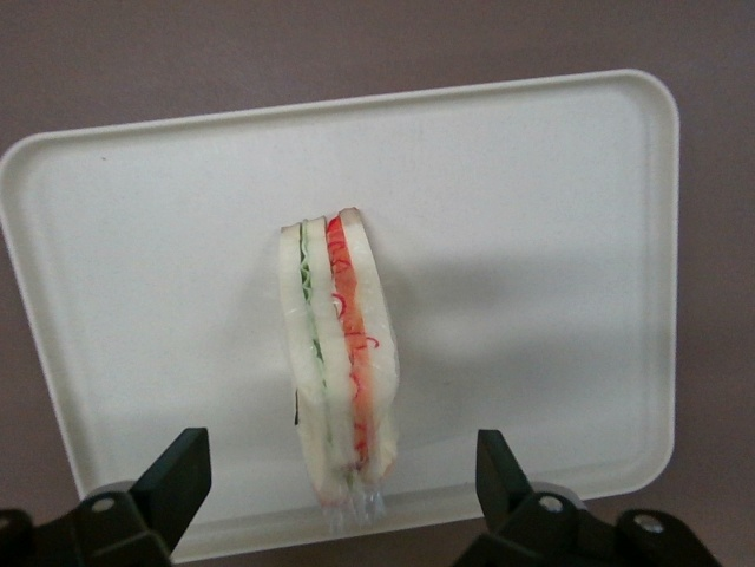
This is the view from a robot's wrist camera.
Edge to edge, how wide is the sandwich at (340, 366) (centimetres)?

5.0 centimetres

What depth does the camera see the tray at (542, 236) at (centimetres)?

27.8 centimetres

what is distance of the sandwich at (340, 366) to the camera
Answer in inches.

8.3 inches

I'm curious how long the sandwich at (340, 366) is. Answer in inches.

5.7 inches

